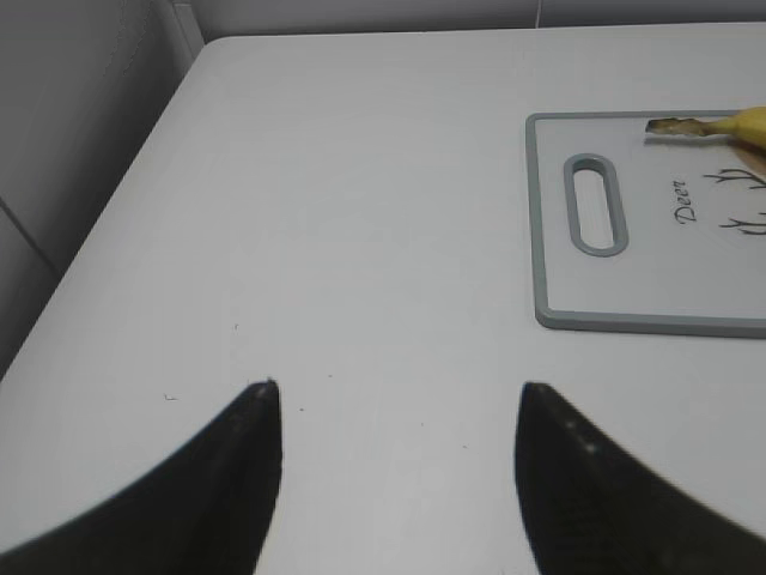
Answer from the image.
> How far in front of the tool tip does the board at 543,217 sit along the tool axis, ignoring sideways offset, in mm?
Something like 340 mm.
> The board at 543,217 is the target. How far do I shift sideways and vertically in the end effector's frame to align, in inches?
Move the gripper 4.7 in right and 2.0 in down.
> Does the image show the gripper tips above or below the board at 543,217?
The gripper tips appear below the board at 543,217 in the image.
